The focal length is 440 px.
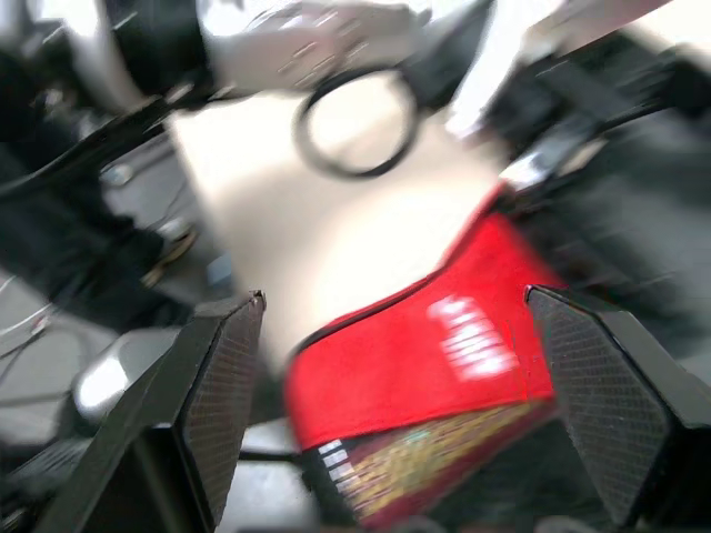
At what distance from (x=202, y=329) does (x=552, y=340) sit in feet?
0.238

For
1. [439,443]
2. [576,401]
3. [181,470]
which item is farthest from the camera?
[439,443]

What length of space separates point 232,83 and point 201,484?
0.668 feet

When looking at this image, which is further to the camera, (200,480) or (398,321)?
(398,321)

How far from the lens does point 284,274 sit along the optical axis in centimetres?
25.4

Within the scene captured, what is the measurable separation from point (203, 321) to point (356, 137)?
20.5 centimetres

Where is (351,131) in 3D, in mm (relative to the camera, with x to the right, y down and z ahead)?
(1, -83, 267)

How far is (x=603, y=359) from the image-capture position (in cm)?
7.5

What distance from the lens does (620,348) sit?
7.1 centimetres

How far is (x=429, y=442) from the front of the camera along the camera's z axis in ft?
0.559

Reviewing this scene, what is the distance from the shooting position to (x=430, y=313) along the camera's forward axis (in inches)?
7.76

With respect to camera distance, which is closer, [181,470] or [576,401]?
[181,470]

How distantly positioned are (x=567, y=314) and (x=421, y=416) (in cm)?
10.1

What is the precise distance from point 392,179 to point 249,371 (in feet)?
0.573

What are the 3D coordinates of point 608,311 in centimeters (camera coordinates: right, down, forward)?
(4.7, 0.8, 8.0)

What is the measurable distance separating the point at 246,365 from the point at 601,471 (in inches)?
2.73

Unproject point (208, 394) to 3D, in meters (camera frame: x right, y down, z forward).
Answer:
(-0.022, 0.020, 0.069)

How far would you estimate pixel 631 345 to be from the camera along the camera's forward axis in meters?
0.071

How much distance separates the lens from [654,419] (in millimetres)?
63

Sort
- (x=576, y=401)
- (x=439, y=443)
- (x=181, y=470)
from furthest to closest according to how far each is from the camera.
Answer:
(x=439, y=443) → (x=576, y=401) → (x=181, y=470)

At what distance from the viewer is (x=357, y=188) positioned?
0.255m

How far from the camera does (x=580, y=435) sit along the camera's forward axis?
8.4 cm

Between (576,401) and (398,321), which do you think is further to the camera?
(398,321)
